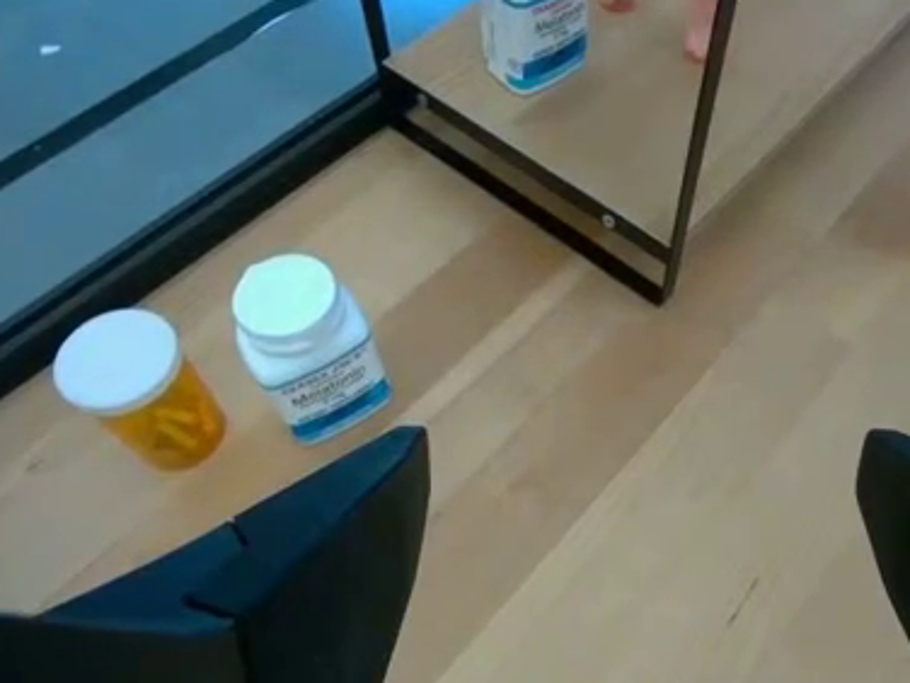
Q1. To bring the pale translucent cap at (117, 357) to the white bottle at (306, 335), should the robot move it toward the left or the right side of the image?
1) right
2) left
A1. 1

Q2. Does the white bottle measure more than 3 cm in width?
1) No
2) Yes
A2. 2

